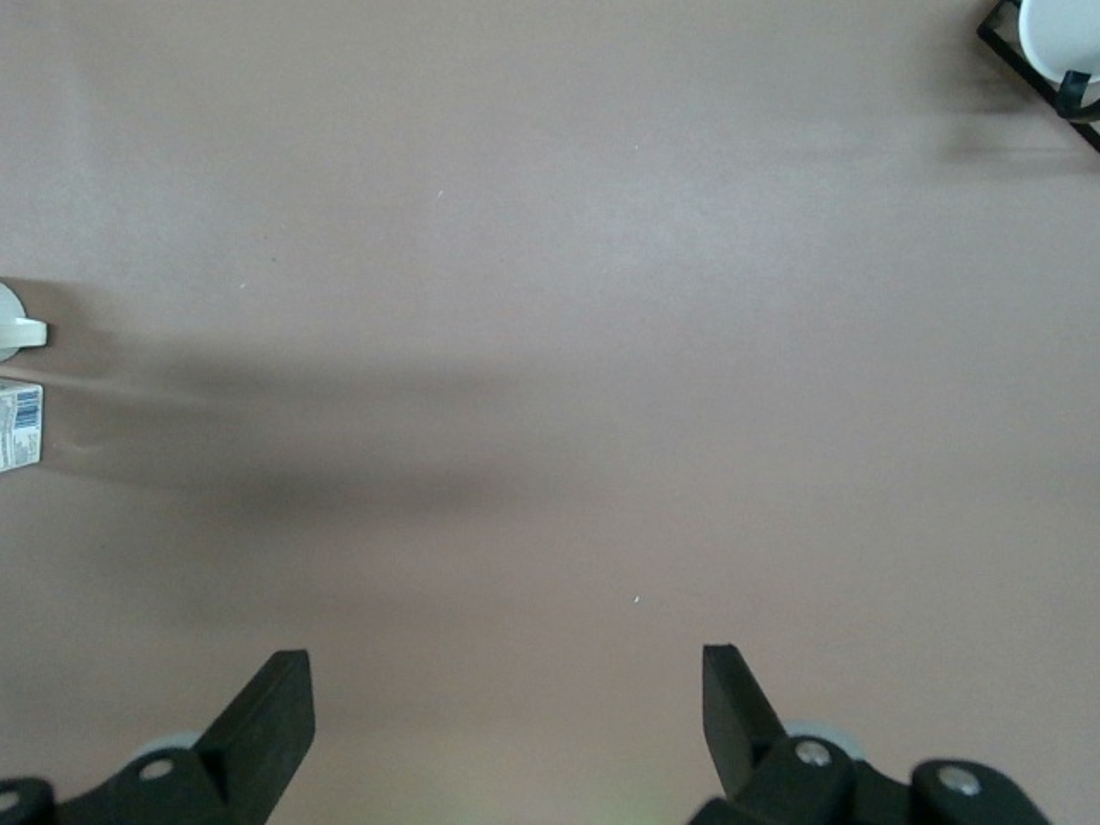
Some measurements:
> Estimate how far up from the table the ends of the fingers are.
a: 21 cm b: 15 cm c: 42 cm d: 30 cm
c
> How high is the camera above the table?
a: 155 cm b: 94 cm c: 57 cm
c
